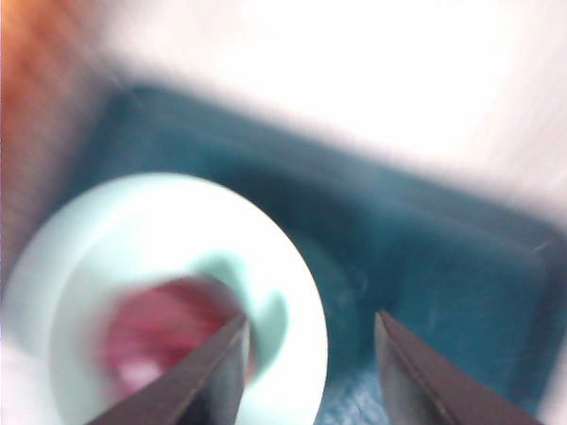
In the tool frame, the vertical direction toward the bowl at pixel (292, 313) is down.
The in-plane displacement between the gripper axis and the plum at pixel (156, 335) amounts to 64 mm to the left and 34 mm down.
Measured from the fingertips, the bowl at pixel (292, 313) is 62 mm away.
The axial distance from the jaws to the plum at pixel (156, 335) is 44 mm.
